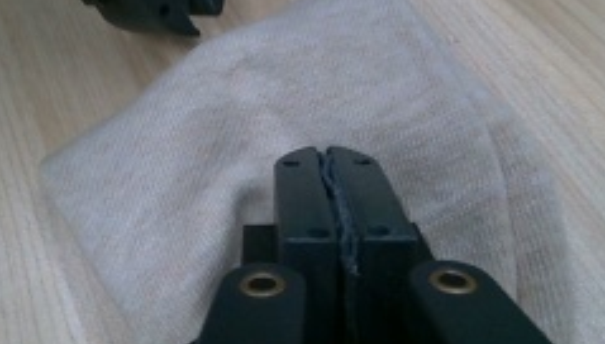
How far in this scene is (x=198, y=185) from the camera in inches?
3.76

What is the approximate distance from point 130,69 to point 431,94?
0.08 metres

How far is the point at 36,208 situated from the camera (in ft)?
0.41

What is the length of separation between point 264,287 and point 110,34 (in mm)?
110

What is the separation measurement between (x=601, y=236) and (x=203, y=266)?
0.273 feet

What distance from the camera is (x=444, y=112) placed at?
4.21 inches

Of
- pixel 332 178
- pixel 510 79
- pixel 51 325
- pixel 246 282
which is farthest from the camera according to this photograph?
pixel 510 79

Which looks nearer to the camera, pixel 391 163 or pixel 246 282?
pixel 246 282

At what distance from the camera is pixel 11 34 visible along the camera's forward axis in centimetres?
14.9

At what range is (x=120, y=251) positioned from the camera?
0.315ft

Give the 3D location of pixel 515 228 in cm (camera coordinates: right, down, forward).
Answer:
(3.8, 1.0, 10.2)

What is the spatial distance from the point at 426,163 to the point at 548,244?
0.089ft

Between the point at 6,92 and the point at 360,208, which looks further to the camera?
the point at 6,92

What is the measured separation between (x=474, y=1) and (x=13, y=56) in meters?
0.13

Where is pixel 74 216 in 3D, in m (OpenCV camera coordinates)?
(-0.043, 0.008, 0.102)

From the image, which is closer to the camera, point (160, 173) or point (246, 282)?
point (246, 282)

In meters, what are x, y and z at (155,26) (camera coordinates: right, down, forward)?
(-0.035, -0.035, 0.129)

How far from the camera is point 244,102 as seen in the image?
0.10 m

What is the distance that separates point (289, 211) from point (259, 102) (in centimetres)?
3.3

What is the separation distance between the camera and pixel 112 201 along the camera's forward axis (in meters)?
0.10

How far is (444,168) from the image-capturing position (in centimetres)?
10.3

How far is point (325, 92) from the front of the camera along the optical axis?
0.10 m

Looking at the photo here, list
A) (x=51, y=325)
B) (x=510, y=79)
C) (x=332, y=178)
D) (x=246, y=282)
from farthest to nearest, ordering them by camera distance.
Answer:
(x=510, y=79)
(x=51, y=325)
(x=332, y=178)
(x=246, y=282)
